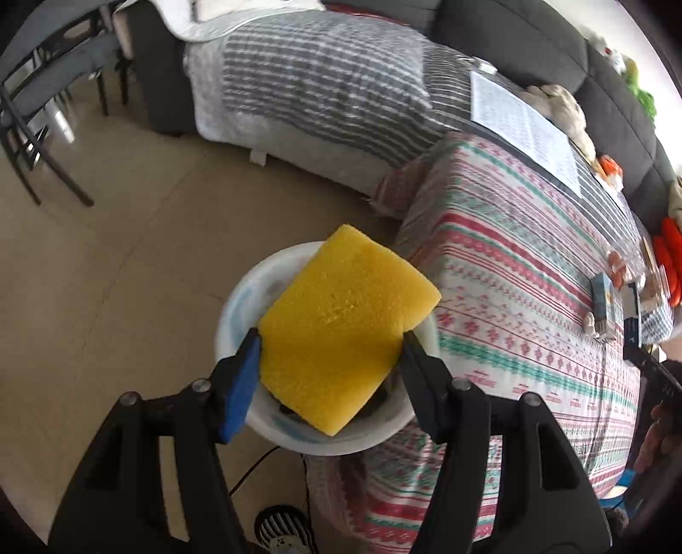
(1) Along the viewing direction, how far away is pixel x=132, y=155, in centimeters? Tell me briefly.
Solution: It's 62.0 centimeters away.
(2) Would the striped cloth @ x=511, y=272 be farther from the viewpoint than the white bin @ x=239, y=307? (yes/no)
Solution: yes
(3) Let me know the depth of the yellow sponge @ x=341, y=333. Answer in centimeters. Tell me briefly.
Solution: Depth: 10.8 centimeters.
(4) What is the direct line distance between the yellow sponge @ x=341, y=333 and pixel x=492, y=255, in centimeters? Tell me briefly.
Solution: ~24.1 centimeters
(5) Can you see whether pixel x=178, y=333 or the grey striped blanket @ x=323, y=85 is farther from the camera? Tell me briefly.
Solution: Pixel x=178, y=333 sits farther back.
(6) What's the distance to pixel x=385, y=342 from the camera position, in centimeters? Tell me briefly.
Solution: Roughly 10.6 centimeters from the viewpoint.
